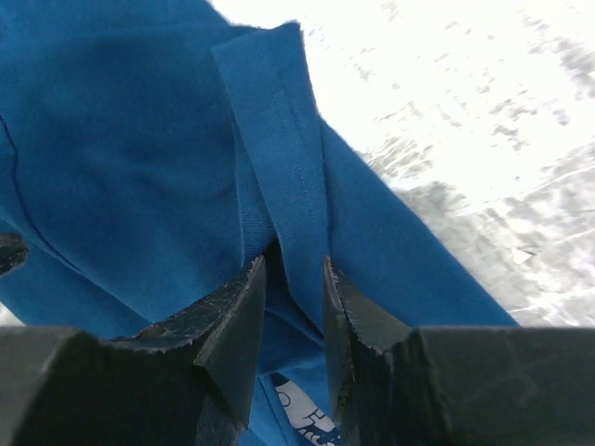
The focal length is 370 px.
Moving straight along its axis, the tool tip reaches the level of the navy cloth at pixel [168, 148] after 5.5 cm.
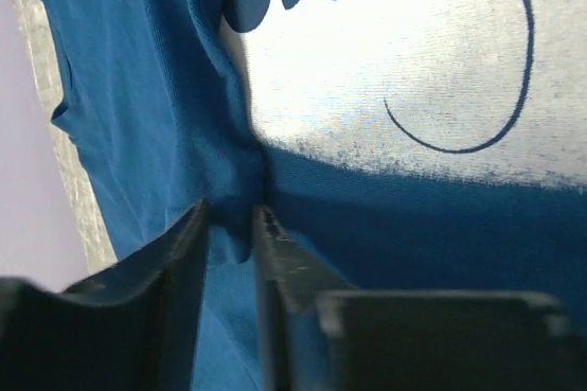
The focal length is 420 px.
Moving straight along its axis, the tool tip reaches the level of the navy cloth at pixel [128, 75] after 9.4 cm.
